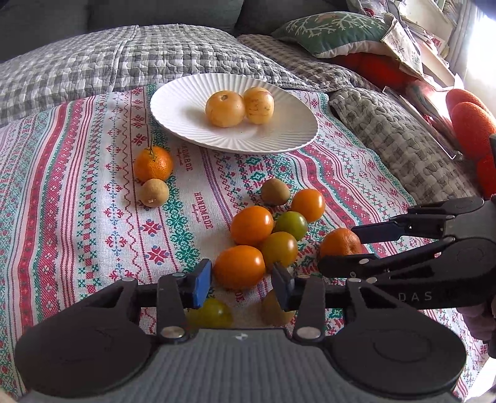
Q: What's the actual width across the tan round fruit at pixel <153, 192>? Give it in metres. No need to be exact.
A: 0.03
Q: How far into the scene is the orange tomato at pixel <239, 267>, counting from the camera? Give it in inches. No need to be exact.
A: 6
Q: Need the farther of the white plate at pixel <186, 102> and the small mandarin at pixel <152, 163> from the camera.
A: white plate
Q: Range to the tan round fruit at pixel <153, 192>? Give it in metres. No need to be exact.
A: 0.18
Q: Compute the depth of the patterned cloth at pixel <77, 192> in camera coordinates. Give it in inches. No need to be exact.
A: 7
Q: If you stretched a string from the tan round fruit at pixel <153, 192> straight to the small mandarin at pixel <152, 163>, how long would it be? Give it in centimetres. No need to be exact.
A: 3
